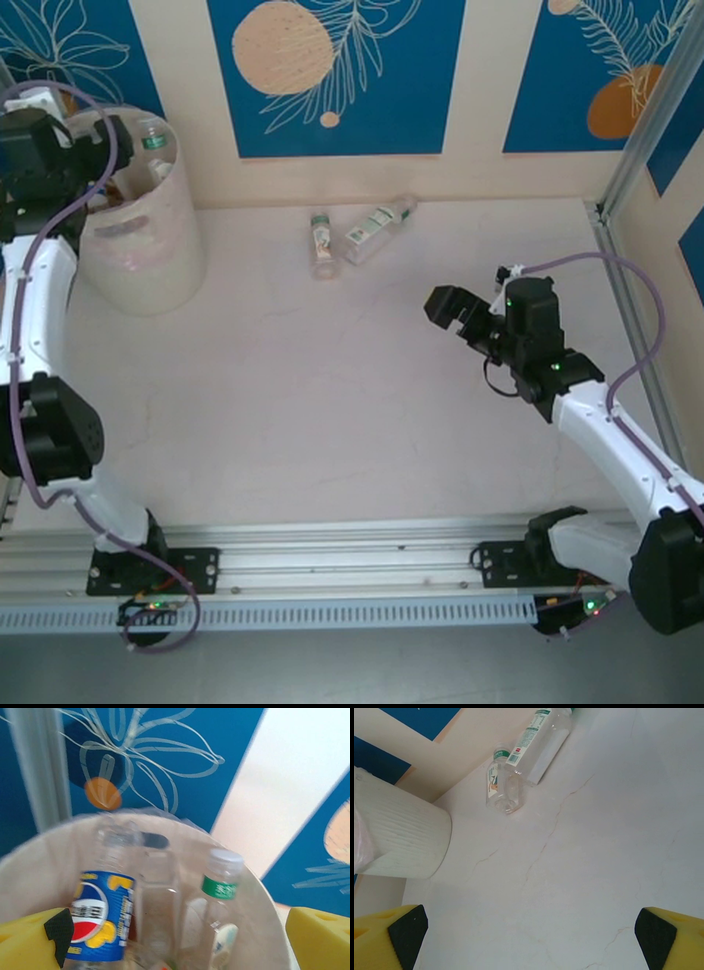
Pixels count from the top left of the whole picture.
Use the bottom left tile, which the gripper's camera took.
What is the lateral distance, with direction, from the gripper tips to the bin @ x=33, y=866?
Left: 14.8 cm.
What is the lateral distance, with direction, from the gripper tips to the green-labelled bottle @ x=222, y=885?
Right: 4.8 cm.
What is the lateral distance, with direction, from the gripper tips to the blue-labelled bottle @ x=101, y=921?
Left: 6.8 cm.
How far forward, along the gripper's axis, is the blue-labelled bottle @ x=101, y=921 from the tips of the jaws?
7.0 cm.
The bin @ x=33, y=866 — how far ahead of the fingertips along the approach axis?
11.4 cm.
Up or down in my own frame, to aim at the blue-labelled bottle @ x=101, y=921?
Down.
